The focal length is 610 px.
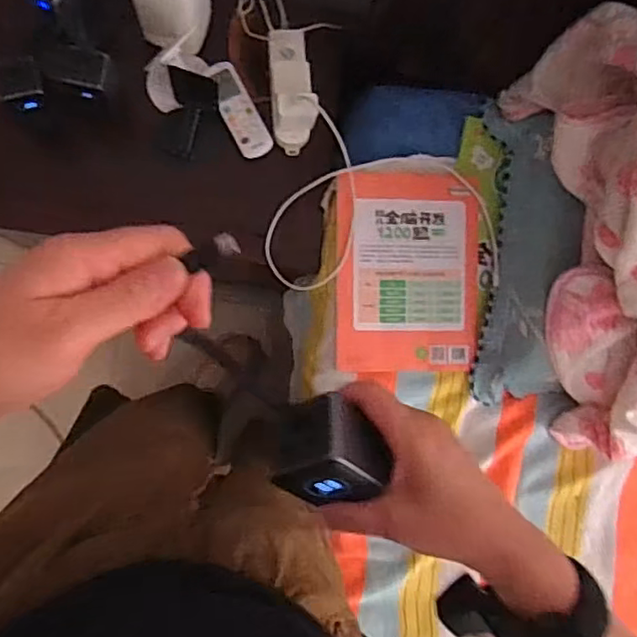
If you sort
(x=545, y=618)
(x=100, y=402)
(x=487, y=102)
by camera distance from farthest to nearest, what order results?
1. (x=100, y=402)
2. (x=487, y=102)
3. (x=545, y=618)

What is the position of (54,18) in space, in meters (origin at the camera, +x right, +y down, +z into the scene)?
(-0.336, -0.381, 0.770)

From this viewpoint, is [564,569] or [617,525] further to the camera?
[617,525]

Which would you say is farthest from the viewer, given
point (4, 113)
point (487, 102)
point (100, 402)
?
point (100, 402)

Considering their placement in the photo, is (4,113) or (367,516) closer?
(367,516)

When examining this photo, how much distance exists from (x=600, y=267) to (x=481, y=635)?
1.754 feet

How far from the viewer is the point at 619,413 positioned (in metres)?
0.782

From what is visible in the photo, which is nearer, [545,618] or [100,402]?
[545,618]

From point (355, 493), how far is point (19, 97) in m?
0.655

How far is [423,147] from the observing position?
89.0 cm

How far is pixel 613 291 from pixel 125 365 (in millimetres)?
1094

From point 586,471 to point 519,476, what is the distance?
0.107 meters

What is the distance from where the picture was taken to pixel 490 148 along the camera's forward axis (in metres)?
0.884

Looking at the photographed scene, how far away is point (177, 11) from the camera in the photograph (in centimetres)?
76.7

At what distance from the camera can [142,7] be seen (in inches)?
30.35

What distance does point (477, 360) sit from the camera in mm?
893

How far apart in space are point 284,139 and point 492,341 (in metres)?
0.423

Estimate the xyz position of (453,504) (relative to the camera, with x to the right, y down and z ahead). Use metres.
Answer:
(0.081, 0.112, 0.366)

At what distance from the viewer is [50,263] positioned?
0.247m

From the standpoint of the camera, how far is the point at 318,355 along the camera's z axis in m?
0.884

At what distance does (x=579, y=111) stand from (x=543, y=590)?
1.888ft

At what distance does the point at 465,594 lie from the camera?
1.289ft

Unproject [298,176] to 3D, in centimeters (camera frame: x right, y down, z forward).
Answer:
(-3.0, -21.3, 90.7)
